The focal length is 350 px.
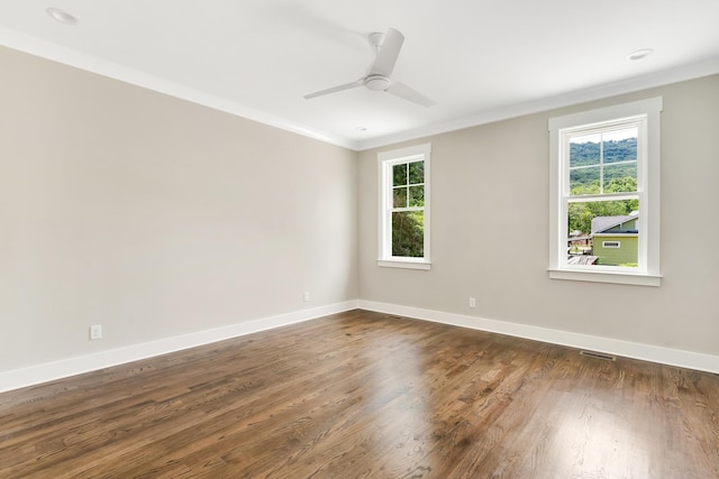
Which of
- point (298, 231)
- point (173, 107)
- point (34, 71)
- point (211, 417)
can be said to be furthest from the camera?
point (298, 231)

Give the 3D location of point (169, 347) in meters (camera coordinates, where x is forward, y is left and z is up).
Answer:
(3.52, 1.93, -1.09)

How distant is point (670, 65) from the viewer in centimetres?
308

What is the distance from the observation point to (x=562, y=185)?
3.85 m

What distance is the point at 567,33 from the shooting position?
2596mm

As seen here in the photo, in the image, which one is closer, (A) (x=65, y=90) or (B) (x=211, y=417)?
(B) (x=211, y=417)

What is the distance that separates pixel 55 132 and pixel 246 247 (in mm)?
2020

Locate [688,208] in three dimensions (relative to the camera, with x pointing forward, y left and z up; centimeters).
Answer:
(314, -298, 29)

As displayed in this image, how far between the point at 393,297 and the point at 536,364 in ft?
7.88

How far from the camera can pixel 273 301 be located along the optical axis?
451cm

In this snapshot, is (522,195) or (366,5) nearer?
(366,5)

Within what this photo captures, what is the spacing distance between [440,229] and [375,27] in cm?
286

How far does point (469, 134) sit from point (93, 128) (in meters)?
4.07

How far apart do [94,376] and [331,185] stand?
3609 millimetres

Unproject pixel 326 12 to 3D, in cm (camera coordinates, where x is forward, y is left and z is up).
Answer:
(237, 23, 155)

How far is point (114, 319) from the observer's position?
3.16m

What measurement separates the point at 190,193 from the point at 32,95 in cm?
140

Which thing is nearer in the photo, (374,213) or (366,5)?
(366,5)

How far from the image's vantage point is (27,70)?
2732 mm

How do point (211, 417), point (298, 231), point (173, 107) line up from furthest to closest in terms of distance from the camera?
point (298, 231) > point (173, 107) > point (211, 417)

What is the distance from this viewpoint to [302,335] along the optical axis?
4.13m

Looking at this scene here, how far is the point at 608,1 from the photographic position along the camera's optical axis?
225 centimetres

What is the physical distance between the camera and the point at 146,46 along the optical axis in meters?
2.82
